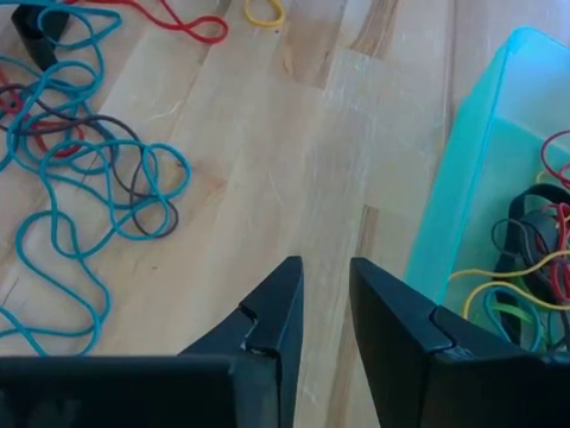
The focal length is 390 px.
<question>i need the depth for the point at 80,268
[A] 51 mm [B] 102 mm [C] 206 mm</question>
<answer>C</answer>
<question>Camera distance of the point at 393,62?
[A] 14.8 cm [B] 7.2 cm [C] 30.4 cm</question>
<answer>C</answer>
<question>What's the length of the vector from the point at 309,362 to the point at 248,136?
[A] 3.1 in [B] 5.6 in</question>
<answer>B</answer>
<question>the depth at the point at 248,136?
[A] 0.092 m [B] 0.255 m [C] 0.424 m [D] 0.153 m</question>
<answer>B</answer>
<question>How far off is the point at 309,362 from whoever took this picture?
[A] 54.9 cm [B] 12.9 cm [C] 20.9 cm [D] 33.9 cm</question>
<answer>C</answer>
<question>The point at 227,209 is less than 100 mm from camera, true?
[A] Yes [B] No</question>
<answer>B</answer>
